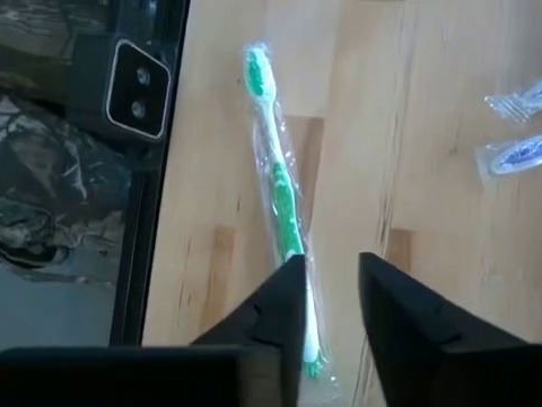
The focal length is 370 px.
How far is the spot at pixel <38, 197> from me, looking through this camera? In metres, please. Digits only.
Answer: 0.52
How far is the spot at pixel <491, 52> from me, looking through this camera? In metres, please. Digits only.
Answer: 0.18
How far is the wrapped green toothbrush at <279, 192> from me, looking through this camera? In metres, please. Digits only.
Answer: 0.20
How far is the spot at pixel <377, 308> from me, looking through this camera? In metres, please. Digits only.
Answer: 0.08
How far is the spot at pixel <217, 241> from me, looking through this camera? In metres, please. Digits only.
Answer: 0.22
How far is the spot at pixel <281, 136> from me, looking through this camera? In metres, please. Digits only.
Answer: 0.20
